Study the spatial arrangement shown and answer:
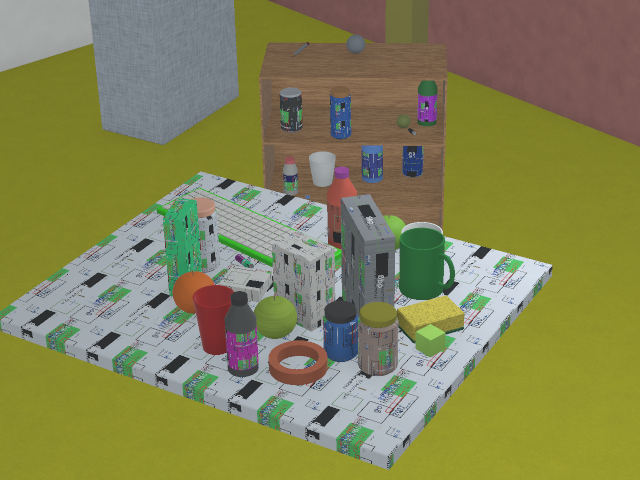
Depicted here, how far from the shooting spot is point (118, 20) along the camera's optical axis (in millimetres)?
4896

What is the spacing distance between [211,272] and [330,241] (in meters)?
0.26

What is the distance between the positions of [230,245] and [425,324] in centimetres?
52.3

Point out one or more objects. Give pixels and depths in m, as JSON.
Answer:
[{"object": "box", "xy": [181, 240], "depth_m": 2.639}, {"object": "jar", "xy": [340, 331], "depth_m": 2.465}]

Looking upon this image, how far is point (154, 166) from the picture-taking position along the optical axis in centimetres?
491.1

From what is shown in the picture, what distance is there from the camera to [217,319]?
8.148 feet

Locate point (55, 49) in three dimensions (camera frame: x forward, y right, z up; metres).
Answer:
(5.831, -1.124, 0.810)

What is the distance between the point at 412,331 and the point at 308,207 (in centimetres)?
56.9

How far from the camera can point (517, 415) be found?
11.849 ft

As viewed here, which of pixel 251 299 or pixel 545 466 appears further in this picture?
pixel 545 466

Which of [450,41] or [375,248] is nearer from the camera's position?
[375,248]

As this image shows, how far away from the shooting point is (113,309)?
2.67 m

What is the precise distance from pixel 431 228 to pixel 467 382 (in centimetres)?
105.2

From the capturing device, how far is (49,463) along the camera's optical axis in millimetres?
3477

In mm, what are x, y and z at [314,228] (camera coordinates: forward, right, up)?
(2937, -12, 25)

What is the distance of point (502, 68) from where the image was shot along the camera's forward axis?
5366 millimetres

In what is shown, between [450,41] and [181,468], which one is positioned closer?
[181,468]

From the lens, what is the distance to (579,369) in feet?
12.42
